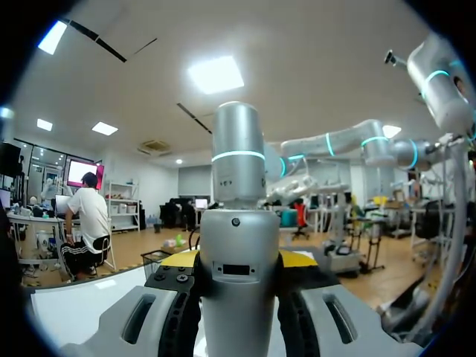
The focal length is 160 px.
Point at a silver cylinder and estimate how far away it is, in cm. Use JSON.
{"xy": [239, 152], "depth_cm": 25.7}
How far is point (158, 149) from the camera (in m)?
4.220
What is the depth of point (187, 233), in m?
4.380
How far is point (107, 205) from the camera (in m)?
3.223
